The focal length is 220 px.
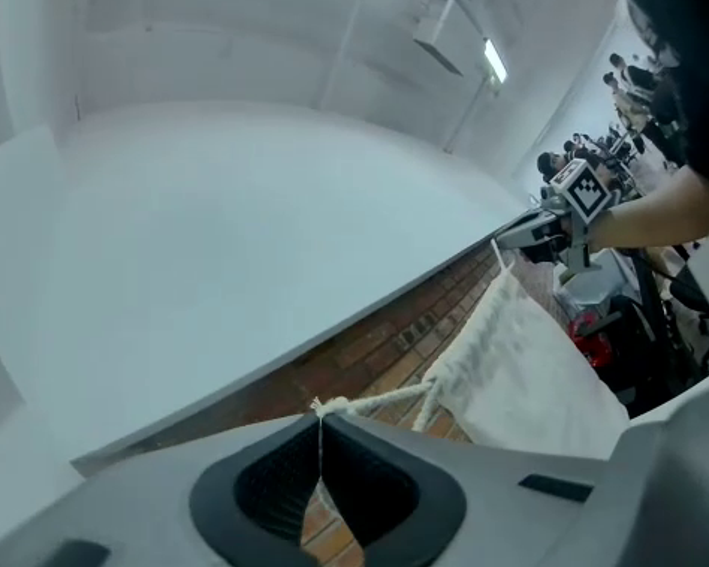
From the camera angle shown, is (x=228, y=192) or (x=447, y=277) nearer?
(x=228, y=192)

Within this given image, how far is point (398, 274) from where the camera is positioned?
1.952 feet

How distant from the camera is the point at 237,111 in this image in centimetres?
103.0

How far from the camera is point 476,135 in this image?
3.32 meters

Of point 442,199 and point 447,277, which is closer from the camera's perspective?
point 447,277

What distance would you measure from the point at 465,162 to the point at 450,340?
338.9 centimetres

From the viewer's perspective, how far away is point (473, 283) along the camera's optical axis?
3.469ft

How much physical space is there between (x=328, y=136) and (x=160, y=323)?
1.29 m

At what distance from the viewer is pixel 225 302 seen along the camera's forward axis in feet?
1.13

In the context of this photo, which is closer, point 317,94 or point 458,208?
point 458,208

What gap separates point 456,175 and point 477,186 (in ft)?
1.16

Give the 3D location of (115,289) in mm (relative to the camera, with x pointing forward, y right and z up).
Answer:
(257, -400, -1)

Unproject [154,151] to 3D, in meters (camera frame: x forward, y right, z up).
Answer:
(0.530, -0.646, 0.470)

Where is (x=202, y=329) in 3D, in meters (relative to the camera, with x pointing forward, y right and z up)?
(0.298, -0.235, -0.071)

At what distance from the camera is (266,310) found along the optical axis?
37.1 cm

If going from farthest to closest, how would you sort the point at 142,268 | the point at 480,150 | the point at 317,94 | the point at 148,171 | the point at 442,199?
the point at 480,150, the point at 317,94, the point at 442,199, the point at 148,171, the point at 142,268

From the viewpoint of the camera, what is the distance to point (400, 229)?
29.91 inches

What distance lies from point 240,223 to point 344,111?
2.01m

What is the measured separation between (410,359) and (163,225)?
712mm

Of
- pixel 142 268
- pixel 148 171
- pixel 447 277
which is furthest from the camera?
pixel 447 277

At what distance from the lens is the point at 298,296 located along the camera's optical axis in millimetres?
418

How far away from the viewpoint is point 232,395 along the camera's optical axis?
0.38 m

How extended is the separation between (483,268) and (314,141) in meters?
1.12
